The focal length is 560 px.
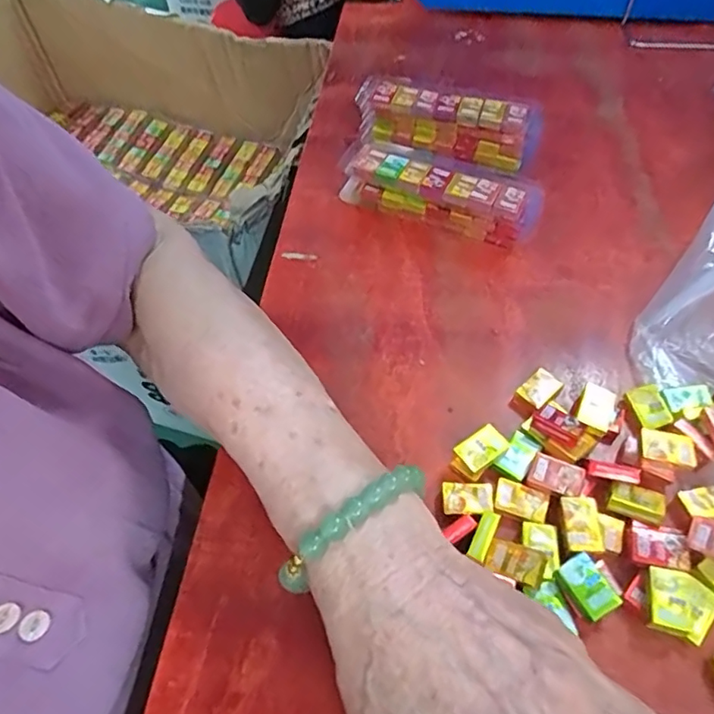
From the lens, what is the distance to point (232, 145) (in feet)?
2.777

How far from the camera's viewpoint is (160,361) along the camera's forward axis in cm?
26.9

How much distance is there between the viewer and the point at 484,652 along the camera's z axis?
0.178 metres

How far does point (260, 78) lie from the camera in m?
0.754

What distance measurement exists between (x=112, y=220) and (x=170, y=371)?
74mm

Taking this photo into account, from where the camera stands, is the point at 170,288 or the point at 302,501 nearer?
the point at 302,501

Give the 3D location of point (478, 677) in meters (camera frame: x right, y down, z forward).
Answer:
(0.038, 0.100, 0.173)

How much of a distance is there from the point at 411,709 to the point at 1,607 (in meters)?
0.179

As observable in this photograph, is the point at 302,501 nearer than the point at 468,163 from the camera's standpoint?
Yes

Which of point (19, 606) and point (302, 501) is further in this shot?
point (19, 606)

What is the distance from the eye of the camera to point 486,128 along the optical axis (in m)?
0.416

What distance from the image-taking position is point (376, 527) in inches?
7.98

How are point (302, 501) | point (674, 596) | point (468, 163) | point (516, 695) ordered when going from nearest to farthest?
point (516, 695) < point (302, 501) < point (674, 596) < point (468, 163)

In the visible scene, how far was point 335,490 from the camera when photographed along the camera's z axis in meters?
0.205

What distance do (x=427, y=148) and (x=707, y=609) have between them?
1.170 feet

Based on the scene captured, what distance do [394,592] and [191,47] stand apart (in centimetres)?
79.9

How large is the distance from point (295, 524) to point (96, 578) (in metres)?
0.129

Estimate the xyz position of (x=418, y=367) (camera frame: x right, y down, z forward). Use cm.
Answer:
(3.7, 0.7, 33.2)

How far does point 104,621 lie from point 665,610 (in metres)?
0.257

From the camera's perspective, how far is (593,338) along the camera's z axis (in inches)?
13.65

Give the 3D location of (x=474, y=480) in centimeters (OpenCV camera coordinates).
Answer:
(6.0, 6.3, 28.1)

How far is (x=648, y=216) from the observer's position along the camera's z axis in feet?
1.382

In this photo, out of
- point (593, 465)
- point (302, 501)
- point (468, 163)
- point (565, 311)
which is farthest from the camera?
point (468, 163)
